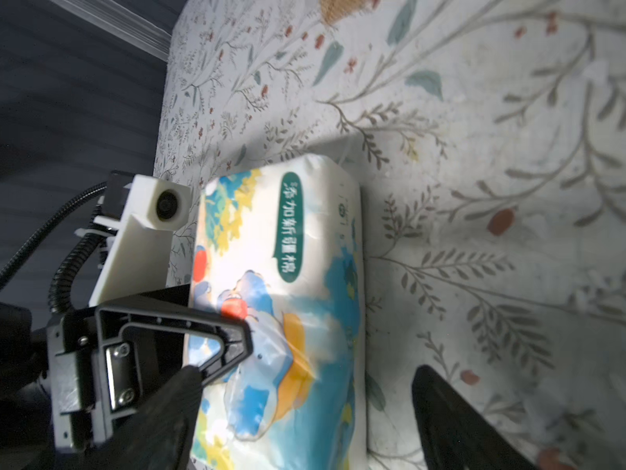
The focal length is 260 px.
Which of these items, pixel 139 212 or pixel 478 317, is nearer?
pixel 478 317

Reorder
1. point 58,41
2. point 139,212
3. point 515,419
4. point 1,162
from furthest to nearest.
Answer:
point 58,41
point 1,162
point 139,212
point 515,419

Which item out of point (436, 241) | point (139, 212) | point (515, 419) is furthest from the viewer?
point (139, 212)

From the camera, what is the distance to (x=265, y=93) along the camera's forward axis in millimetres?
261

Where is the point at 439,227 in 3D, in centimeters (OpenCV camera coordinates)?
(5.9, -0.3, 12.4)

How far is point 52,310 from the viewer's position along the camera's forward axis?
0.522 ft

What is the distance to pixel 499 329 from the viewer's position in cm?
10.4

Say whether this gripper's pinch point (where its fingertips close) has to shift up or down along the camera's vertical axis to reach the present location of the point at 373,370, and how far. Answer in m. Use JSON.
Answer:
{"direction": "down", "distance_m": 0.018}

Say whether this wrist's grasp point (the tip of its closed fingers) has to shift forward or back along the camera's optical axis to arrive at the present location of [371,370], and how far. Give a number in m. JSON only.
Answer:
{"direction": "forward", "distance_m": 0.047}

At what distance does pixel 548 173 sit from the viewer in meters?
0.098

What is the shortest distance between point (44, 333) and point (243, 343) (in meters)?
0.153

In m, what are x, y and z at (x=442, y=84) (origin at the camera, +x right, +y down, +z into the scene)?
(0.065, -0.070, 0.131)

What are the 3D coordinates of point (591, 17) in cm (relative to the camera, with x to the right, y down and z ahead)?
(10.0, -7.2, 9.4)

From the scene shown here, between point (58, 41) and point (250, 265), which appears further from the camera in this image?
point (58, 41)

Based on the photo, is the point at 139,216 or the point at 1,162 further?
the point at 1,162

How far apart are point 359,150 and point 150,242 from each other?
14.7cm

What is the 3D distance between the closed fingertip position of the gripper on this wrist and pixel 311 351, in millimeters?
13

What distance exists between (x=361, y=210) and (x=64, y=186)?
2.230 feet

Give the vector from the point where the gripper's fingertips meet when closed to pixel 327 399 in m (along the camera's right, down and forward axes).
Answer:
(0.006, 0.012, 0.011)

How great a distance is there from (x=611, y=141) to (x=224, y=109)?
0.345 metres

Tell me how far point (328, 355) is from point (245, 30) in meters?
0.353

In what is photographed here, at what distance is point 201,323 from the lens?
132mm

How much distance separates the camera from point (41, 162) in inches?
20.58

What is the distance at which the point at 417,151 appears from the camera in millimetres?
137

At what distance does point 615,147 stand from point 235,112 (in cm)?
31.2

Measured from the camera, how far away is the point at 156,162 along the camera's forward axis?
587 mm

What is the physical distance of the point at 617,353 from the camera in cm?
8.2
